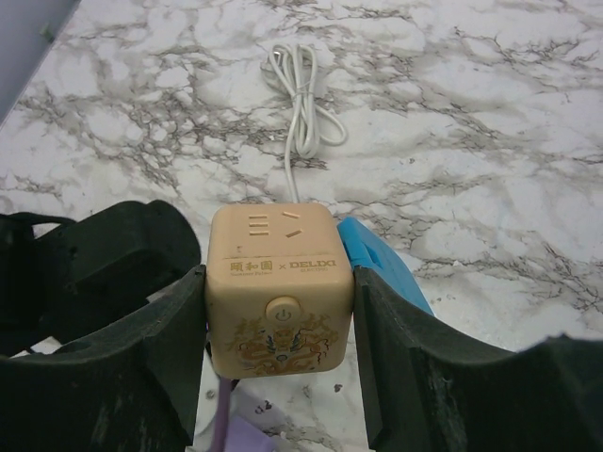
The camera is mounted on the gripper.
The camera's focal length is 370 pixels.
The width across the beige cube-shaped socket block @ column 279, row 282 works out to 5 cm.
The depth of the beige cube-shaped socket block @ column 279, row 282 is 13 cm.
